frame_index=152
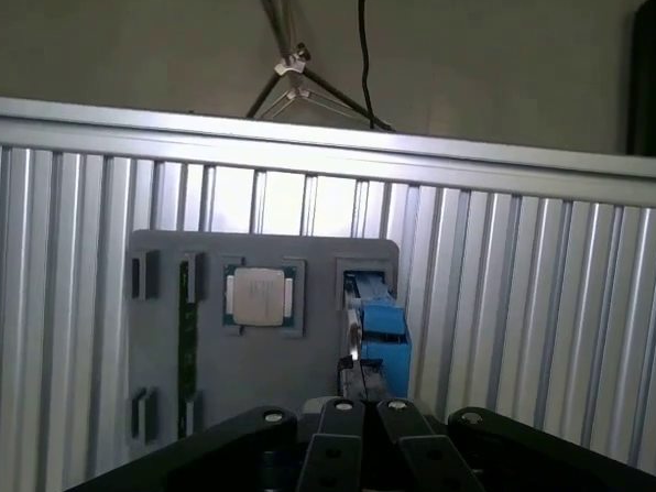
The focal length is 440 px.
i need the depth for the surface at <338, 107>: About 107.6 centimetres
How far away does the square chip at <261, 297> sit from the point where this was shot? About 32.3 centimetres
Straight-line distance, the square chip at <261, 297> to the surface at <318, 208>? About 8.2 centimetres
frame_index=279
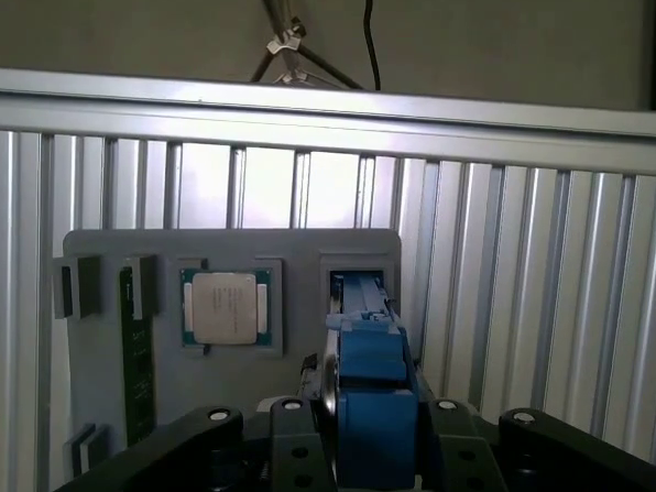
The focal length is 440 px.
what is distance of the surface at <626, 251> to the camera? About 28.0 centimetres
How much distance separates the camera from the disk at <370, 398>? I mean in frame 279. About 10.9 centimetres
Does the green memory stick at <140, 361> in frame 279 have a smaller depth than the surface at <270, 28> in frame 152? Yes
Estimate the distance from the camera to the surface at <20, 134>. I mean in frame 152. About 33.6 centimetres
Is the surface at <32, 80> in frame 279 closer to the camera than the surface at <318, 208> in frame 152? Yes
